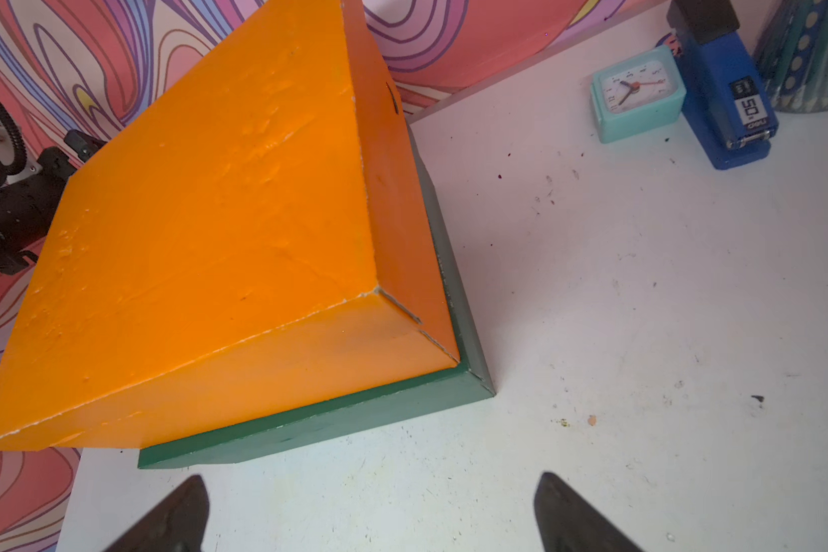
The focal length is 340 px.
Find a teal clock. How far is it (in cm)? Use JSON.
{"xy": [639, 91], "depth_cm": 31.8}
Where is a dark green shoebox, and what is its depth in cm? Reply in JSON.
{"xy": [451, 387], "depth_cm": 24.3}
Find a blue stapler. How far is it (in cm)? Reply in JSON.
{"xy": [729, 114], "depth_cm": 26.7}
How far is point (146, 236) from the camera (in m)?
0.22
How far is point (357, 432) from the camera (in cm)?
36.1
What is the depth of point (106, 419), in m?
0.22
